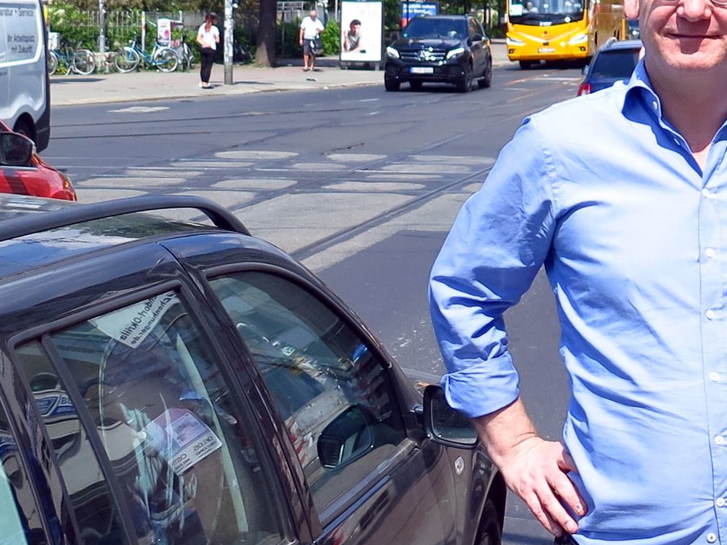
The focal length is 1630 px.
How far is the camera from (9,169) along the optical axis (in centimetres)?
828

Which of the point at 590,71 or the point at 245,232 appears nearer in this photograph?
the point at 245,232

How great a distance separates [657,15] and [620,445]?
0.66 meters

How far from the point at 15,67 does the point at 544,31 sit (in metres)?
36.7

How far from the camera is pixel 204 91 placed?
3650 cm

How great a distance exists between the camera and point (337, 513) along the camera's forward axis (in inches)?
122

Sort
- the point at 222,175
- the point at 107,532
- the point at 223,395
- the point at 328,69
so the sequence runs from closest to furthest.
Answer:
the point at 107,532 → the point at 223,395 → the point at 222,175 → the point at 328,69

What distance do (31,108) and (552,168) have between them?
14873 millimetres

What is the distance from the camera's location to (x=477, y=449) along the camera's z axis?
393 centimetres

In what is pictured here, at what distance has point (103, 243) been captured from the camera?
8.91ft

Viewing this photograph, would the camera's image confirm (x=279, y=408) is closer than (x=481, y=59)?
Yes

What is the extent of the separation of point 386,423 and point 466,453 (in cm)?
41

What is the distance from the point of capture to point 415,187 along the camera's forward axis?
1703cm

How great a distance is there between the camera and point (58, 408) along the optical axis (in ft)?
7.36

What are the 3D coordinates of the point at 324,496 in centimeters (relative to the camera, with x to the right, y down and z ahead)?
(-8, 43, 311)

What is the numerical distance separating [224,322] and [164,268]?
19 cm

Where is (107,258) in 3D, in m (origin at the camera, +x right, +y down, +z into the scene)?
(-0.41, -0.02, 2.61)

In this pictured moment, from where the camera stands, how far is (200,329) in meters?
2.79

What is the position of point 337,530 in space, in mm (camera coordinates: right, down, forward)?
(-49, 482, 3054)

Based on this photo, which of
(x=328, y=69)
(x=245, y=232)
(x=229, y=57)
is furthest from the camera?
(x=328, y=69)

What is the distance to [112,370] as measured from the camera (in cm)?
250

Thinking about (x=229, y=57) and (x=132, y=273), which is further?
(x=229, y=57)

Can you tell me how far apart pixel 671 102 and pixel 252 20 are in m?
55.3
